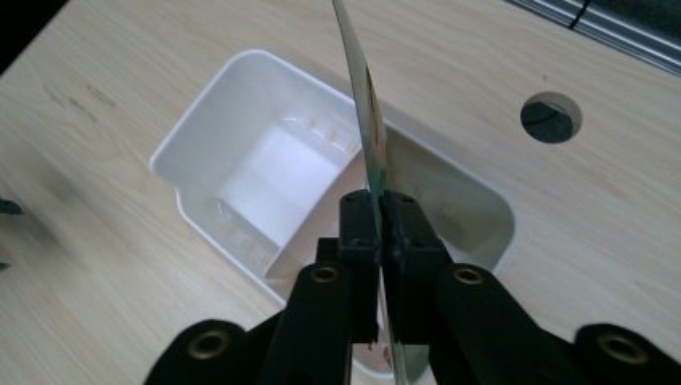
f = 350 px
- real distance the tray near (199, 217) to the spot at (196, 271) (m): 0.063
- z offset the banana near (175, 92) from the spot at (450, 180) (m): banana not found
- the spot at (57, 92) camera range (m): 0.405
